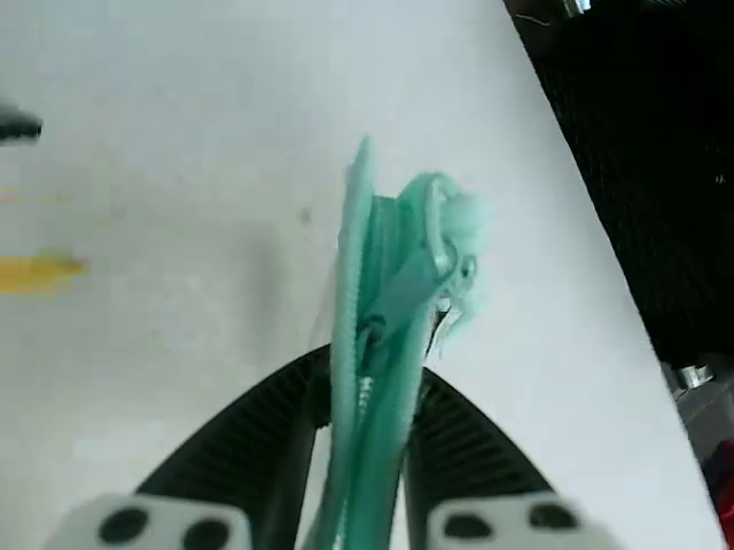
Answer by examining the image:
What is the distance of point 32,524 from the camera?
0.888 ft

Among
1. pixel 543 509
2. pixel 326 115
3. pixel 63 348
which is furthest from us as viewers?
pixel 326 115

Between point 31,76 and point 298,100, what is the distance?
0.531 ft

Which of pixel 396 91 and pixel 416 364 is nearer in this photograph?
pixel 416 364

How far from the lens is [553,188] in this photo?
1.485ft

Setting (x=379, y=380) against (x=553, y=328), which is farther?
(x=553, y=328)

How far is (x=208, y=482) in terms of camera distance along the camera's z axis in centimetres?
8.5

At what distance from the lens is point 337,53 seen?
15.29 inches

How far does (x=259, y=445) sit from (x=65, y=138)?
288mm

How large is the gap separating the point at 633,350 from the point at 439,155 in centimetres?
24.8

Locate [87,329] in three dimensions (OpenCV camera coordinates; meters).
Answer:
(-0.165, 0.031, 0.296)

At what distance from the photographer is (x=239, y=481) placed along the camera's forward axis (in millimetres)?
86

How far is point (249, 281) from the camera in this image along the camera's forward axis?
13.17 inches

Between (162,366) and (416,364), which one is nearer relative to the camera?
(416,364)

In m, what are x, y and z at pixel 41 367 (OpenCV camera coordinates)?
(-0.183, 0.050, 0.283)

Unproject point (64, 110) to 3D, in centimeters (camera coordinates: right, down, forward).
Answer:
(-18.6, -9.8, 30.8)

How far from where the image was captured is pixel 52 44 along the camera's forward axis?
31.1cm

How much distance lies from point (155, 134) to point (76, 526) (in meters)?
0.300

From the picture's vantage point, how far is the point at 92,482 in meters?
0.284

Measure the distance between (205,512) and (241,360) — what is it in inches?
10.19

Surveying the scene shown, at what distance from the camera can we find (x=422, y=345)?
124 mm

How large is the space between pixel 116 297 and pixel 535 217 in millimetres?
323

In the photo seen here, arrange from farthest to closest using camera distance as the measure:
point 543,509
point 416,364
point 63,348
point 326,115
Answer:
point 326,115, point 63,348, point 416,364, point 543,509
